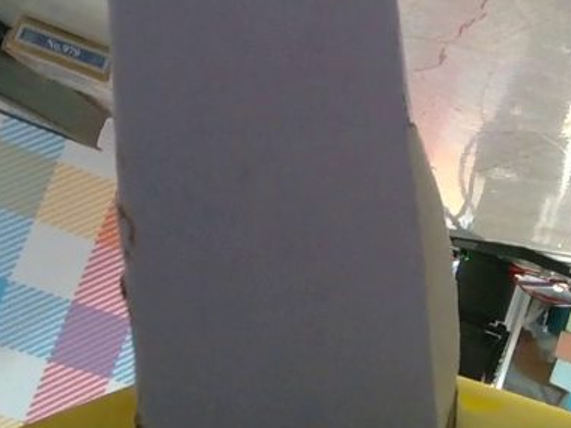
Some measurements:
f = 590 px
Prompt: Which of the paper box at column 268, row 192 and the small card pack at column 57, row 47 is the camera farther from?
Response: small card pack

Prompt: distance from camera to the spot at column 422, row 120 (millimetres)?
Response: 238

Prompt: Is it the case that the spot at column 513, row 125 lies farther from the camera than the spot at column 104, row 331? Answer yes or no.
Response: No

Prompt: Of the spot at column 319, row 314 and the spot at column 39, row 29, which is a longer way from the camera?
Response: spot at column 39, row 29

Prompt: What is the distance between the camera and the spot at column 56, row 3 (millimetres)?
Response: 266

Prompt: I'd like the distance from the camera to the spot at column 65, row 71. [millimetres]
Response: 328

